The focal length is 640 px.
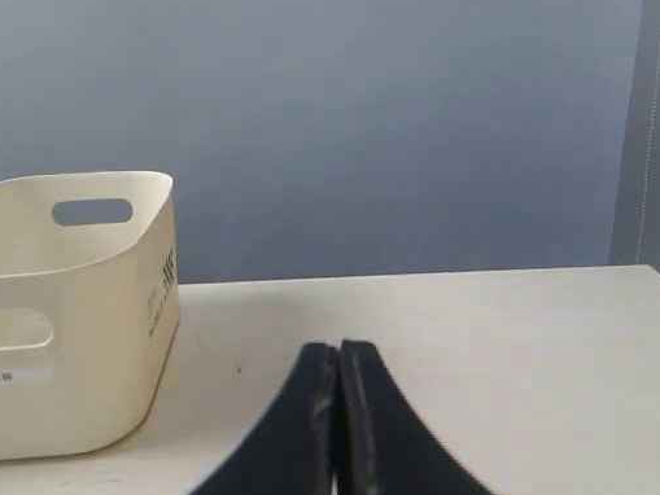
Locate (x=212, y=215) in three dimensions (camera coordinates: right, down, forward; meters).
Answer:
(-0.170, -0.046, 0.923)

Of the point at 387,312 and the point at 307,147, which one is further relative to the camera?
the point at 307,147

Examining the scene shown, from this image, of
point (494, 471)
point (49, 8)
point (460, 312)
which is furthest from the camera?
point (49, 8)

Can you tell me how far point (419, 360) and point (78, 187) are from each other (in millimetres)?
362

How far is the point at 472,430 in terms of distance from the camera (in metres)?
0.46

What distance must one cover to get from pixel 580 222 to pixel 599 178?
0.07 m

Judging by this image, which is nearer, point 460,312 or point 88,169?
point 460,312

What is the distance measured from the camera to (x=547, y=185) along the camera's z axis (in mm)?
914

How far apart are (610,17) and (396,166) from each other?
342mm

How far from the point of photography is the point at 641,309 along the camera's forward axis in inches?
24.00

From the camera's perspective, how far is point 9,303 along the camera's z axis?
40.6 cm

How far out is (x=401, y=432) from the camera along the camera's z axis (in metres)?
0.09

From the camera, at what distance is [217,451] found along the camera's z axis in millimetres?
458

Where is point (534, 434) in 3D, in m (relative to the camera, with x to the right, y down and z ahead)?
(0.144, 0.131, 0.457)

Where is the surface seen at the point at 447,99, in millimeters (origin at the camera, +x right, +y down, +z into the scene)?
(162, -203, 864)

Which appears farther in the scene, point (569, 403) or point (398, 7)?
point (398, 7)

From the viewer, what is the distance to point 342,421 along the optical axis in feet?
0.31

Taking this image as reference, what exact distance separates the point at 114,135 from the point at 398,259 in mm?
438

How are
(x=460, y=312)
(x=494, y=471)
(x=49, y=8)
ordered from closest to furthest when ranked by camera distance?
(x=494, y=471) < (x=460, y=312) < (x=49, y=8)

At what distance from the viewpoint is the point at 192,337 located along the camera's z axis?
1.970 feet

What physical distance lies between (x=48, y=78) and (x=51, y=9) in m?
0.09

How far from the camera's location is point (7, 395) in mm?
438

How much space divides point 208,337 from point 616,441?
0.35 m
